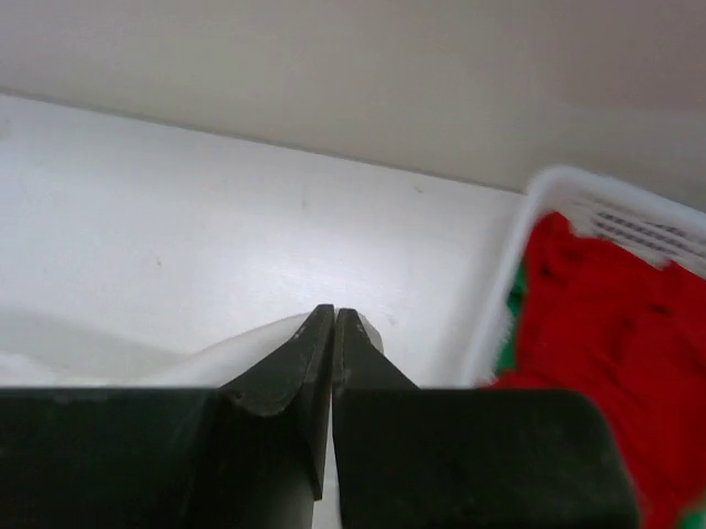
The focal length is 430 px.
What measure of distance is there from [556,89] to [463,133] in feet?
0.302

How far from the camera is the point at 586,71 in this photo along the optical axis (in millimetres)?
328

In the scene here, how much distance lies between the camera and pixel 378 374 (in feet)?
0.285

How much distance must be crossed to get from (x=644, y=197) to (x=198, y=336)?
46.6cm

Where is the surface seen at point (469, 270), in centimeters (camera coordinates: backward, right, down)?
(-48.8, 13.1, -0.1)

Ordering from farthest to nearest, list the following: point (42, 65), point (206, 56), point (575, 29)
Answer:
point (42, 65)
point (206, 56)
point (575, 29)

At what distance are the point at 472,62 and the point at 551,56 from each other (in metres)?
0.057

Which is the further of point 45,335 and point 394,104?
point 45,335

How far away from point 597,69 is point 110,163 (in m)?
0.509

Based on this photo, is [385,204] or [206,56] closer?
[206,56]

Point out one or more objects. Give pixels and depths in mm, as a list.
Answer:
- red t-shirt [601,310]: 425 mm
- basket [574,185]: 408 mm

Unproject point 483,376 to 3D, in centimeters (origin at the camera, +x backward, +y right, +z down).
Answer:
(-44.4, 13.4, 10.9)

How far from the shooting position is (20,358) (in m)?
0.449

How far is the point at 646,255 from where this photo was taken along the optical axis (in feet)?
1.433

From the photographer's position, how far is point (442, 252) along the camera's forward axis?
493 mm

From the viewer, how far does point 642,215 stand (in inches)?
15.97

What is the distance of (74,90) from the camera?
0.483m

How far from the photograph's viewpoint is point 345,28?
327 millimetres
